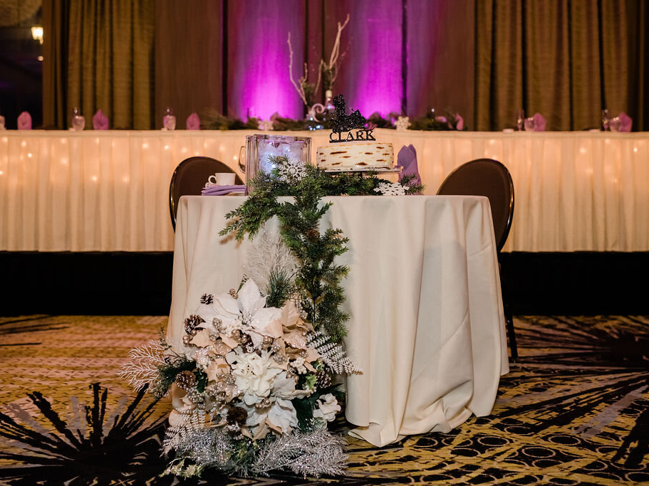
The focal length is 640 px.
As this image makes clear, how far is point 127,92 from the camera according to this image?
6189 millimetres

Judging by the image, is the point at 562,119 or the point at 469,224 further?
the point at 562,119

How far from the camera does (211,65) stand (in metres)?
6.16

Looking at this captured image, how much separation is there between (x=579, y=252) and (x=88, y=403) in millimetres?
3277

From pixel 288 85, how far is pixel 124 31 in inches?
65.0

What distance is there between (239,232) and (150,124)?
4.71 metres

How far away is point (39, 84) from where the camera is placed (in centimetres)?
674

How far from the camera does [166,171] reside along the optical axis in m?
4.34

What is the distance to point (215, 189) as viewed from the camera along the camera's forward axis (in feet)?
7.56

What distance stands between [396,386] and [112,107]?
5089 millimetres

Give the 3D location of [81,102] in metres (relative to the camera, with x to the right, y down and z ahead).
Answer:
(-2.34, -1.35, 6.21)

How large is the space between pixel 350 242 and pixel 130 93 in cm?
491

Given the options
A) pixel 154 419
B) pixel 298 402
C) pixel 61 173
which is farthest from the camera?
pixel 61 173

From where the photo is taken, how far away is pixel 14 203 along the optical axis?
14.2 ft

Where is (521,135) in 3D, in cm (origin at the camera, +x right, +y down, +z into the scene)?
(135, -74, 434)

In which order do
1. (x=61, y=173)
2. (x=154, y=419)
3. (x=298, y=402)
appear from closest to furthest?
(x=298, y=402) < (x=154, y=419) < (x=61, y=173)

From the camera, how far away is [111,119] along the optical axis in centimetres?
618

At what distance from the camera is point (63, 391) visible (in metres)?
2.59

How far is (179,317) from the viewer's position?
7.15 ft

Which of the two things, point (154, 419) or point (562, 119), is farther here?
point (562, 119)

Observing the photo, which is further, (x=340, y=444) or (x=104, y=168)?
(x=104, y=168)

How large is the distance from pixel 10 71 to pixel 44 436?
5793mm

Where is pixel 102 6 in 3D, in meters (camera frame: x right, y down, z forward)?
(-2.14, -2.28, 6.20)
